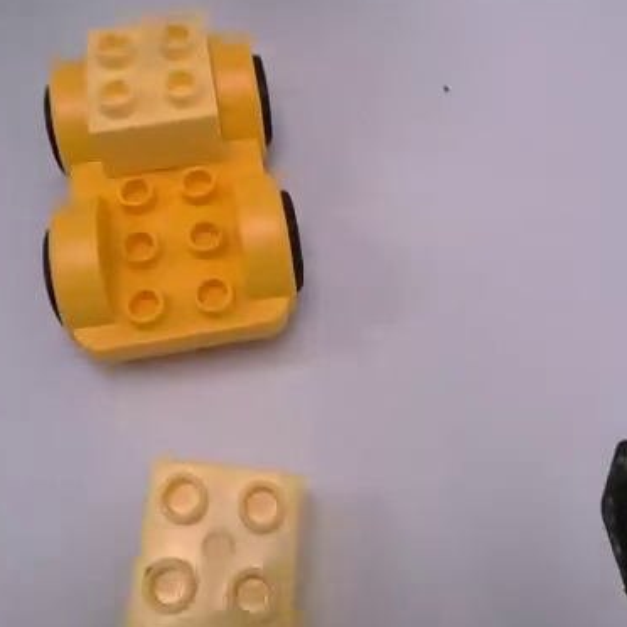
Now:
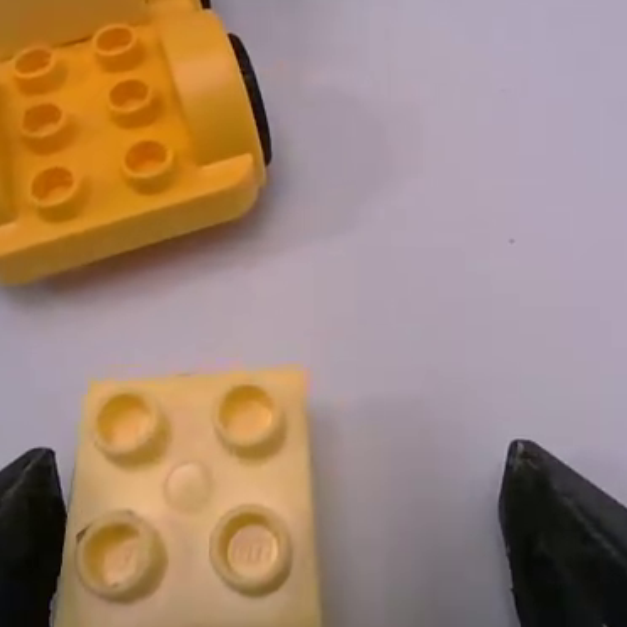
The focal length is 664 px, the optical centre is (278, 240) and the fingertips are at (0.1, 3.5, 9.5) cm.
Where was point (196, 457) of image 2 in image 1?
[224, 526]
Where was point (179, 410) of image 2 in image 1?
[216, 491]
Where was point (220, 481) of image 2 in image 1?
[238, 546]
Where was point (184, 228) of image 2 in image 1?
[232, 339]
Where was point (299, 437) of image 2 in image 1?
[292, 525]
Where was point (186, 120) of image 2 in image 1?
[244, 263]
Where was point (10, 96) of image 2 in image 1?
[116, 216]
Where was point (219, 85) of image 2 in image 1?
[271, 242]
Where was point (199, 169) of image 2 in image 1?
[249, 302]
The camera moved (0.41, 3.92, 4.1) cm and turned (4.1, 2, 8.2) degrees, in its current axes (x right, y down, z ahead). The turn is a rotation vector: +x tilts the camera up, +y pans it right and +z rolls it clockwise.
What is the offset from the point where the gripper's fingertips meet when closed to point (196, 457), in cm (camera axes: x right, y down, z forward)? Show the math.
Match in image 1: (224, 526)
Lens distortion: small
With the camera's turn undone = (224, 526) rotated by (-4.1, -2, -8.2) degrees = (245, 592)
Parallax in y = 592 - 457 = 135 px
Pixels from centre = 592 - 240 = 352 px
Depth = (focal length * move down - pixels from centre * move ahead) / parallax = (664 * 3.92 - 352 * 4.1) / 135 = (2602.88 - 1443.2) / 135 = 1159.68 / 135 = 8.6 cm
Right of the camera = (x - centre x) * depth / focal length = (196 - 278) * 8.6 / 664 = -1.1 cm
Down from the camera = (y - centre y) * depth / focal length = (457 - 240) * 8.6 / 664 = 2.8 cm
From the fingertips = (right, down, depth) - fingertips = (-1.1, 2.8, 8.6) - (0.1, 3.5, 9.5) = (-1.2, -0.7, -0.9) cm
Would closing now pinch that exact spot? yes
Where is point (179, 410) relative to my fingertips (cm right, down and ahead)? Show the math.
Match in image 1: (216, 491)
Lens distortion: small
With the camera's turn undone = (216, 491) rotated by (-4.1, -2, -8.2) degrees = (232, 556)
Parallax in y = 556 - 410 = 146 px
Pixels from centre = 556 - 240 = 316 px
Depth = (focal length * move down - pixels from centre * move ahead) / parallax = (664 * 3.92 - 316 * 4.1) / 146 = (2602.88 - 1295.6) / 146 = 1307.28 / 146 = 9.0 cm
Right of the camera = (x - centre x) * depth / focal length = (179 - 278) * 9.0 / 664 = -1.3 cm
Down from the camera = (y - centre y) * depth / focal length = (410 - 240) * 9.0 / 664 = 2.3 cm
From the fingertips = (right, down, depth) - fingertips = (-1.3, 2.3, 9.0) - (0.1, 3.5, 9.5) = (-1.4, -1.2, -0.5) cm
Would closing now pinch that exact spot? maybe
